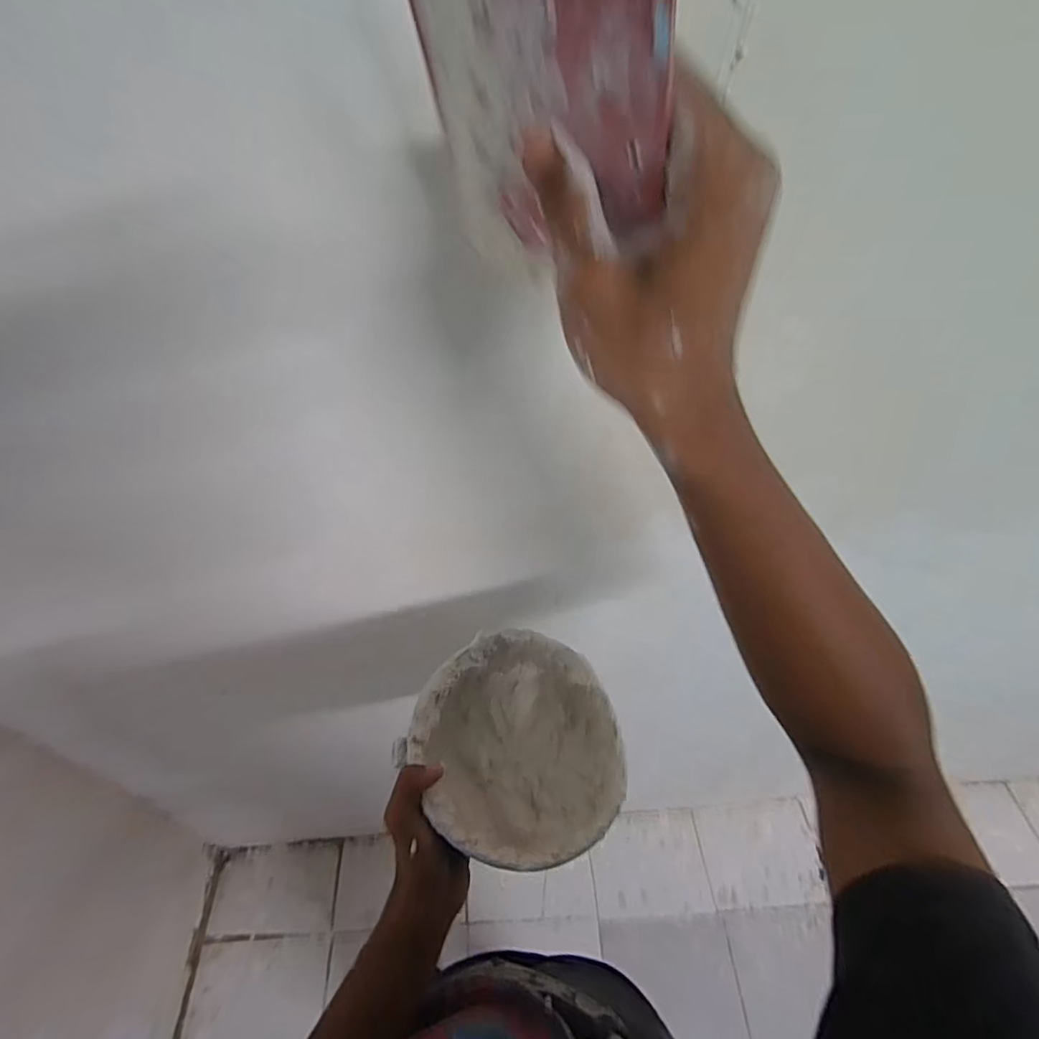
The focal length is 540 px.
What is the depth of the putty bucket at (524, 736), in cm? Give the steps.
Edges: (512, 629), (512, 871)
Real size ≈ 21.8 cm
Apparent size = 871 - 629 = 242 px
Depth = focal length * real size / apparent size = 540 * 21.8 / 242 = 48.6 cm
